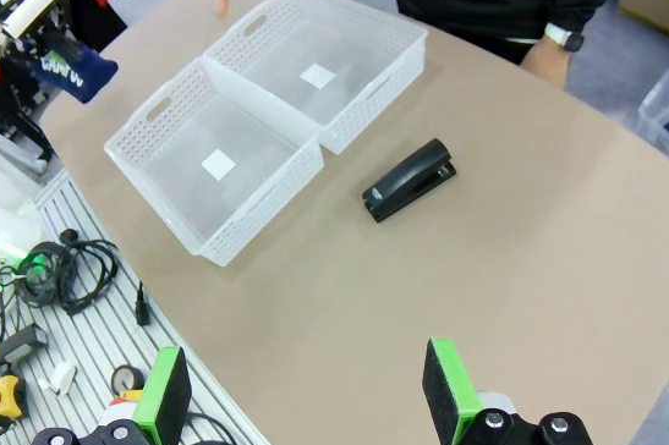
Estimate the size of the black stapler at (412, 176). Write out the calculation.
Physical size ≈ 11.5 cm
Edge pixels: (366, 206), (449, 154)
Apparent size = √((449 - 366)² + (206 - 154)²) = 98 px
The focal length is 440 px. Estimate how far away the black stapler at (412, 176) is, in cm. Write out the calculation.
Distance from the camera = focal length × physical size / apparent size = 440 × 11.5 / 98 = 51.6 cm
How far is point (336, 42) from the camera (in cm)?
69.0
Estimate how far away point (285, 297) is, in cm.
52.5
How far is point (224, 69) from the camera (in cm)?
62.7
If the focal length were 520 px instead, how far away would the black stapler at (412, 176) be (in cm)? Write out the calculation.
Distance from the camera = focal length × physical size / apparent size = 520 × 11.5 / 98 = 61.0 cm
